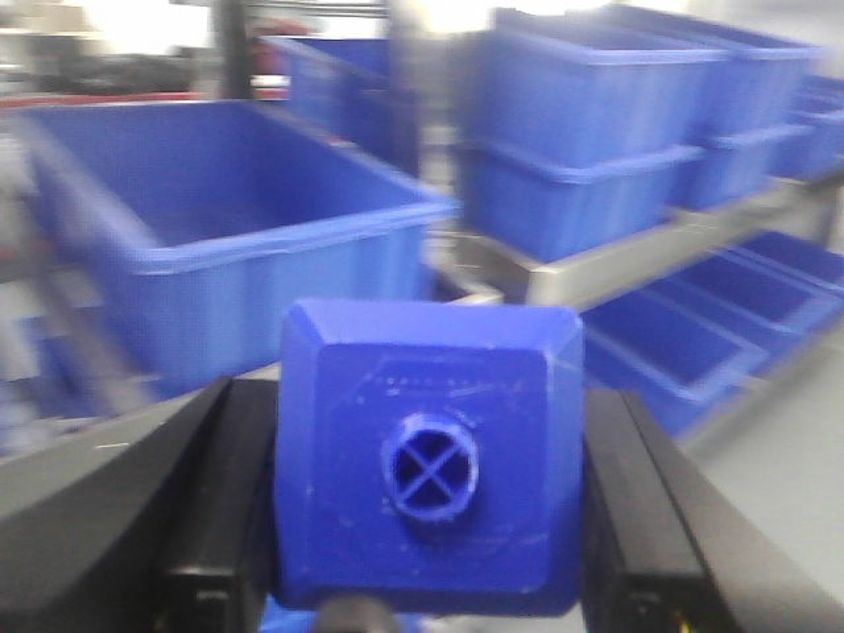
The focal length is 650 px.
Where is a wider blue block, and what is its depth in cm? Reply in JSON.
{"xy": [396, 383], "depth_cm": 9.3}
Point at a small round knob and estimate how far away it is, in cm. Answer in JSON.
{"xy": [430, 467], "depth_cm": 9.2}
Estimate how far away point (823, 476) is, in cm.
169.1
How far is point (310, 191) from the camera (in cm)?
101.9
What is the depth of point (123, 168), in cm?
103.8
